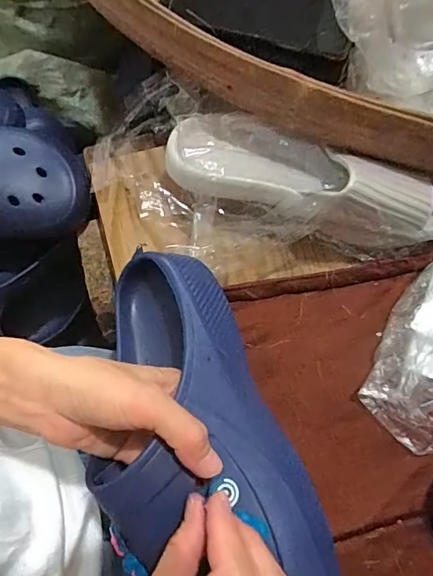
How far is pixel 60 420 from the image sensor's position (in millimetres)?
236

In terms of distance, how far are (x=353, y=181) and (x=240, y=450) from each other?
0.686 ft

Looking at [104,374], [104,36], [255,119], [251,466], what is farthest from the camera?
[104,36]

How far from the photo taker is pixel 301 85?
32.4 centimetres

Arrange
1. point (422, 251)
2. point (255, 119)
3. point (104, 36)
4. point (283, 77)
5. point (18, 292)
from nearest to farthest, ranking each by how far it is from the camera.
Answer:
1. point (283, 77)
2. point (255, 119)
3. point (422, 251)
4. point (18, 292)
5. point (104, 36)

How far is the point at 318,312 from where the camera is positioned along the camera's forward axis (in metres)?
0.39

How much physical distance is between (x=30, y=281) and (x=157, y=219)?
0.18 metres

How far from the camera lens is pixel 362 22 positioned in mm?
354

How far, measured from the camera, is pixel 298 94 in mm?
330

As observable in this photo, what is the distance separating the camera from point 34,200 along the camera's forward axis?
15.76 inches

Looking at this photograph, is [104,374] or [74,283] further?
[74,283]

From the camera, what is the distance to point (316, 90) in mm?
323

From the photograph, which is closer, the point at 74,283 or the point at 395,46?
the point at 395,46

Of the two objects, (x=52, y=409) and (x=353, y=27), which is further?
(x=353, y=27)

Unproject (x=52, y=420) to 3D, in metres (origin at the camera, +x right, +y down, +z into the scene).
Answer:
(-0.091, 0.074, 0.236)

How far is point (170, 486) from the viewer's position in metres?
0.23

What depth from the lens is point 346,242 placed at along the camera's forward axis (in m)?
0.40

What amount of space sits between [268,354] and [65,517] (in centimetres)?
22.7

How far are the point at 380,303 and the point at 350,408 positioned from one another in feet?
0.33

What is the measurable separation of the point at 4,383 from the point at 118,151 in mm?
261

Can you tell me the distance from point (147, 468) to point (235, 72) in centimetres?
29.0

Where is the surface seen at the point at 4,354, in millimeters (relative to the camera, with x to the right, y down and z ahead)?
(-124, 39, 248)

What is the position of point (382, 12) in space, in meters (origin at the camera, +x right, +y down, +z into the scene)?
(0.130, -0.217, 0.349)
